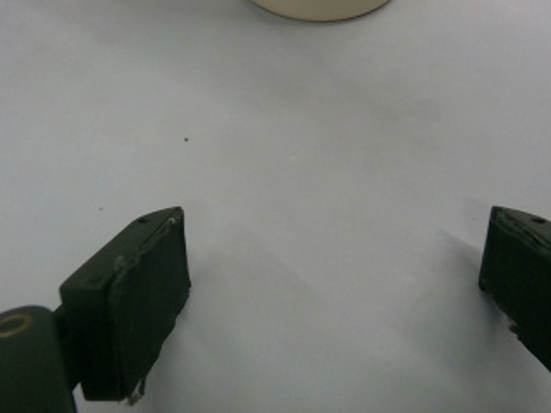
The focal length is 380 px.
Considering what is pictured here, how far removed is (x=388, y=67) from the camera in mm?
136

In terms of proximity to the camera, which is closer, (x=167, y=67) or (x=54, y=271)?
(x=54, y=271)

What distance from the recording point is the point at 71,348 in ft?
0.20

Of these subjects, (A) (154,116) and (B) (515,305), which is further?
(A) (154,116)

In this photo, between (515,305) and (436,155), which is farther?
(436,155)

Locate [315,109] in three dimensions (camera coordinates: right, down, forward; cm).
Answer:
(1.4, -3.4, 13.0)

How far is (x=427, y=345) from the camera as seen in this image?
93 mm

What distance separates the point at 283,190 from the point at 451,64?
0.268 ft

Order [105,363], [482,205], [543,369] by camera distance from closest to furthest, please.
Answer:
[105,363], [543,369], [482,205]

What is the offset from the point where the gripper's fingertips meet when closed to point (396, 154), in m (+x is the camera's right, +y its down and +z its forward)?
(0.023, -0.024, 0.008)

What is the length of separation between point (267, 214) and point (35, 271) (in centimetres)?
6.8

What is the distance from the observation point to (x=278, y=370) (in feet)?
0.31

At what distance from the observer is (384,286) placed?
101 millimetres

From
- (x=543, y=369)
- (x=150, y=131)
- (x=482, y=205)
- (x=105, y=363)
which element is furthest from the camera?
(x=150, y=131)

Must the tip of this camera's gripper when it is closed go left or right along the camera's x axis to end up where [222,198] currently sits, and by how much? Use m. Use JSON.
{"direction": "left", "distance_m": 0.032}

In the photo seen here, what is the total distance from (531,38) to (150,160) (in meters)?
0.15

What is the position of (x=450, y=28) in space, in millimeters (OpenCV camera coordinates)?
(70, -71, 143)

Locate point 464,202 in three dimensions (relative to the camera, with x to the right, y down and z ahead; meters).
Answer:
(0.057, -0.001, 0.110)

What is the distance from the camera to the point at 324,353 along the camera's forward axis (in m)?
0.10

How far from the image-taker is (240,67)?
141 mm

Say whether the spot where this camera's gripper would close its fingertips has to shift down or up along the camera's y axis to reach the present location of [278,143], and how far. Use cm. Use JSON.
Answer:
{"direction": "up", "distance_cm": 2.7}

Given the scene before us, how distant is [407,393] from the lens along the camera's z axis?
0.292ft

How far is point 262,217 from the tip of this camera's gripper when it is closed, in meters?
0.02

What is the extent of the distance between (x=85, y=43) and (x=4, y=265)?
91mm

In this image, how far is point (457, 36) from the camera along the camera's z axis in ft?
0.46

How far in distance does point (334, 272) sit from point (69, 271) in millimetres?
75

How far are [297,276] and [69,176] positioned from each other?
0.263ft
